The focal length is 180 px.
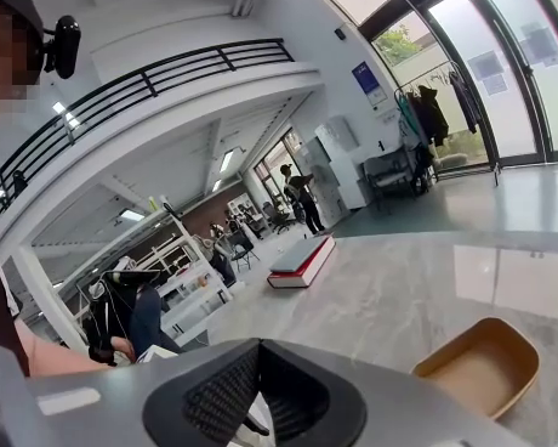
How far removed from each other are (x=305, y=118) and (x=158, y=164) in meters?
3.150

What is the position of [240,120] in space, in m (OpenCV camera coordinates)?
(-0.726, -2.065, 3.444)

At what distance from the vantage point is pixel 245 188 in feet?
17.487

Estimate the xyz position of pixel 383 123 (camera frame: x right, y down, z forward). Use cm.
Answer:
(169.8, -165.0, 266.2)

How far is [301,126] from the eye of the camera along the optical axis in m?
4.064

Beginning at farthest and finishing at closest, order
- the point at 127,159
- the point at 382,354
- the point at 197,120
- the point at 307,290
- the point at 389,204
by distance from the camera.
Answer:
the point at 389,204 → the point at 197,120 → the point at 127,159 → the point at 307,290 → the point at 382,354

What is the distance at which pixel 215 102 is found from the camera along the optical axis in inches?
85.21

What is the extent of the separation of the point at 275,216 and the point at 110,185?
3768 millimetres

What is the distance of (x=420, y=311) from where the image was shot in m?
0.283

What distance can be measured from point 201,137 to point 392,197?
3.553 meters

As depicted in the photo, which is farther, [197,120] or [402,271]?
[197,120]

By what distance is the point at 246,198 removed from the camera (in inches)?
208.73

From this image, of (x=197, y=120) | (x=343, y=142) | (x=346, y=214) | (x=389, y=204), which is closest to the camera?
(x=197, y=120)

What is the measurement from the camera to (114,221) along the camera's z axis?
3.272 meters

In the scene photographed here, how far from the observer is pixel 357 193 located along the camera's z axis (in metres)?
3.260

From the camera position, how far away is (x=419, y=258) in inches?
16.26

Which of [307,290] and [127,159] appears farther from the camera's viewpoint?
[127,159]

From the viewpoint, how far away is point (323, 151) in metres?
3.456

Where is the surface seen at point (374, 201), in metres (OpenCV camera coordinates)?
(1.766, -0.445, 3.267)

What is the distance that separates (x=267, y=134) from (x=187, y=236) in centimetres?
385.1

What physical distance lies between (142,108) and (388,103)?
3.370m

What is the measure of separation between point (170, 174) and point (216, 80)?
2306 mm

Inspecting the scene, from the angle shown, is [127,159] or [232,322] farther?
[127,159]
